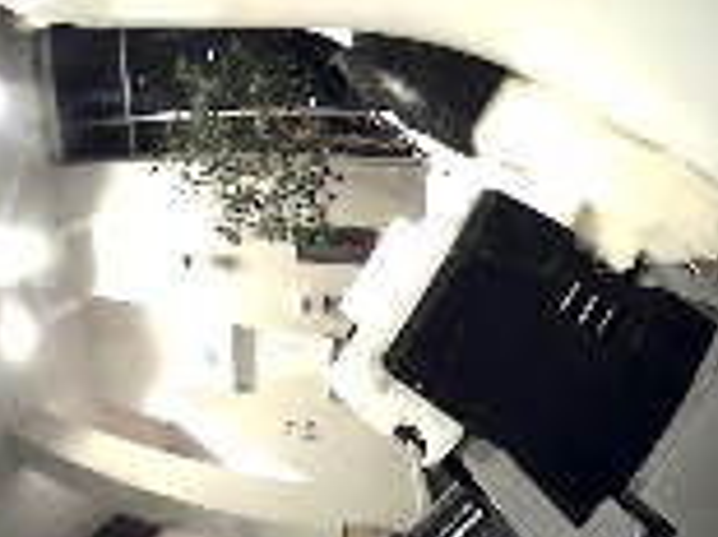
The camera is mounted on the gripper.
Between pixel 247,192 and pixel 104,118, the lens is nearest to pixel 247,192.
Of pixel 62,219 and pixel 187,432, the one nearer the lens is pixel 62,219.
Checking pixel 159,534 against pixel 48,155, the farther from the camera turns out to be pixel 159,534.
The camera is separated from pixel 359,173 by 280 cm.
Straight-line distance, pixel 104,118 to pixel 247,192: 191 cm.
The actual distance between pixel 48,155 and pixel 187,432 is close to 317 cm.
